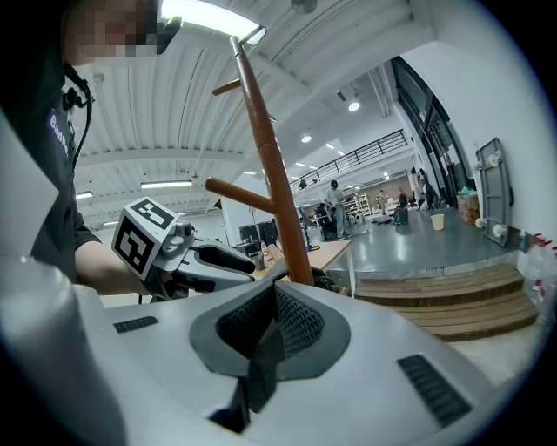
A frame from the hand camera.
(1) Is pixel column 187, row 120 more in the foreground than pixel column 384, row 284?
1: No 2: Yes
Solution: 1: No
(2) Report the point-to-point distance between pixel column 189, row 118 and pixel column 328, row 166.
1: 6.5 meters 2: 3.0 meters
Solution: 1: 6.5 meters
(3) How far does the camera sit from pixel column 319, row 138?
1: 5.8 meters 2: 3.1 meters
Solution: 1: 5.8 meters
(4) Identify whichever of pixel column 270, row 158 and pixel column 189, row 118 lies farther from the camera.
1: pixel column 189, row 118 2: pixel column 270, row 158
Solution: 1: pixel column 189, row 118
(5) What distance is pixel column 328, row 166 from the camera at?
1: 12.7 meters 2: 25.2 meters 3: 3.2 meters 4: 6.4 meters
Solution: 4: 6.4 meters
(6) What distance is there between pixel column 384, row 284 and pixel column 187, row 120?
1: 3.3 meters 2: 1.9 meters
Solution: 1: 3.3 meters
